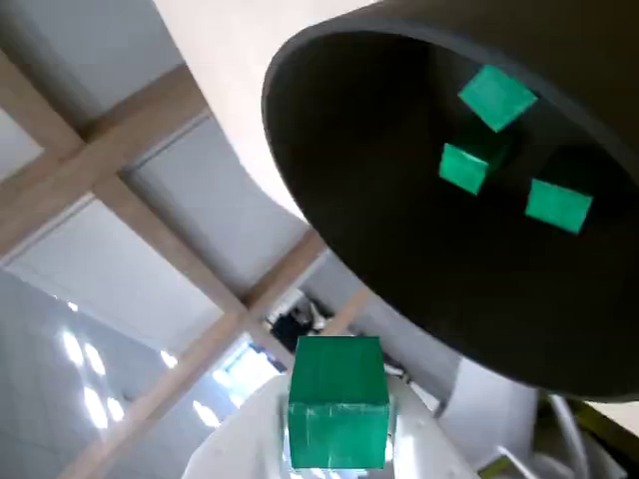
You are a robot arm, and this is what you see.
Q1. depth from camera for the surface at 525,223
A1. 17.0 cm

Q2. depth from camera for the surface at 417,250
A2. 18.8 cm

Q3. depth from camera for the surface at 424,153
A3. 18.6 cm

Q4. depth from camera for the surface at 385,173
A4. 18.5 cm

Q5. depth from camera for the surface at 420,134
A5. 18.1 cm

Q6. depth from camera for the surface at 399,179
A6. 18.8 cm

